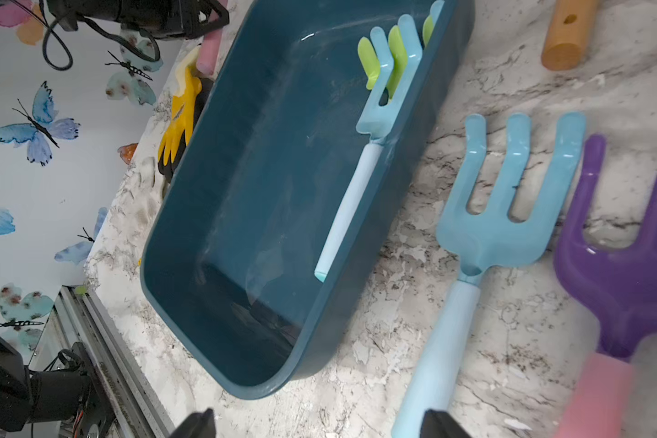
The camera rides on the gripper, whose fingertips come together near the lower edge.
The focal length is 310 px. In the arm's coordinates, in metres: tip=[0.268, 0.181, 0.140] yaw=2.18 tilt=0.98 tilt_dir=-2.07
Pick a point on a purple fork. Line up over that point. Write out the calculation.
Purple fork: pixel (643, 294)
Where the gripper would land: (428, 409)
Offset right in the picture: about 0.113 m
Offset up in the picture: about 0.052 m
Picture right, in the arm's axes = (cos(yaw), sin(yaw)) = (cos(2.18), sin(2.18)) = (-0.572, 0.820)
Picture up, in the arm's axes = (-sin(yaw), cos(yaw)) = (-0.820, -0.572)
Move = offset right * picture right + offset up * picture up = 0.113 * (-0.572, 0.820) + 0.052 * (-0.820, -0.572) = (-0.107, 0.063) m
Goal = tip + move = (0.268, 0.181) + (-0.107, 0.063) = (0.161, 0.244) m
Distance to move = sqrt((-0.107)^2 + 0.063^2) = 0.124 m
Already lined up (within 0.02 m)? 0.124 >= 0.02, so no
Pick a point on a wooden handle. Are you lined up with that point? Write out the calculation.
Wooden handle: pixel (570, 29)
Where the gripper would land: (428, 409)
Offset right in the picture: about 0.120 m
Offset up in the picture: about 0.199 m
Picture right, in the arm's axes = (cos(yaw), sin(yaw)) = (cos(2.18), sin(2.18)) = (-0.572, 0.820)
Picture up, in the arm's axes = (-sin(yaw), cos(yaw)) = (-0.820, -0.572)
Move = offset right * picture right + offset up * picture up = 0.120 * (-0.572, 0.820) + 0.199 * (-0.820, -0.572) = (-0.232, -0.015) m
Goal = tip + move = (0.268, 0.181) + (-0.232, -0.015) = (0.036, 0.166) m
Distance to move = sqrt((-0.232)^2 + (-0.015)^2) = 0.232 m
Lined up (within 0.02 m)? 0.232 >= 0.02, so no
